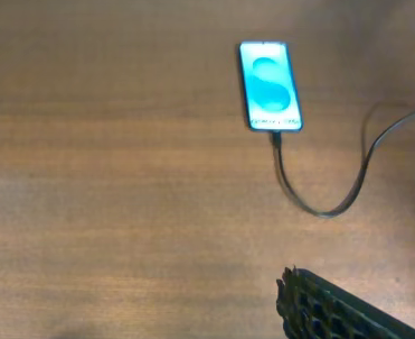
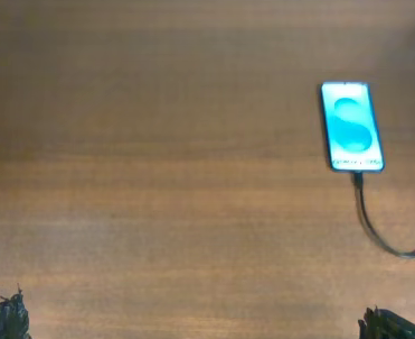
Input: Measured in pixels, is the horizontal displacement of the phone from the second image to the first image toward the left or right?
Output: left
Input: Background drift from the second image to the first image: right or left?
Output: left
